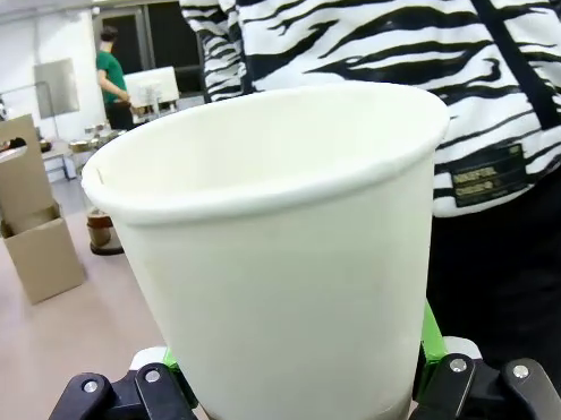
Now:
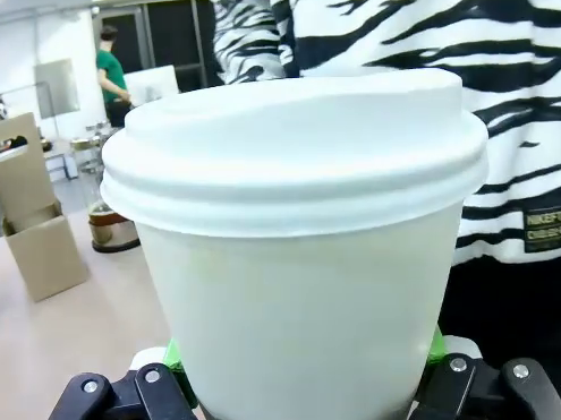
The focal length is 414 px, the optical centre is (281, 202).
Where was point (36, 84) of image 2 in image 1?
[36, 84]
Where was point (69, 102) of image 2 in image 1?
[69, 102]
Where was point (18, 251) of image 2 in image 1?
[16, 253]
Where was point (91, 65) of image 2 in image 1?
[91, 65]
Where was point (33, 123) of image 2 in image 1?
[32, 125]
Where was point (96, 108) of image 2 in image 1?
[96, 108]
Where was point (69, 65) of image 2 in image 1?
[69, 65]
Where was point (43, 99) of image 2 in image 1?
[43, 99]
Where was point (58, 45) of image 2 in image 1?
[58, 46]
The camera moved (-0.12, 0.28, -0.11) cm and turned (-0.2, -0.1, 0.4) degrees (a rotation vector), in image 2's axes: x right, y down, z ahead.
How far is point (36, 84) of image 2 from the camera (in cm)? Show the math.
Match in image 1: (36, 84)
Lens distortion: too large to triangulate
Depth ≈ 514.6 cm
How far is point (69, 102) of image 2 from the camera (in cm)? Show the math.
Match in image 1: (69, 102)
Lens distortion: too large to triangulate
Depth ≈ 550.4 cm
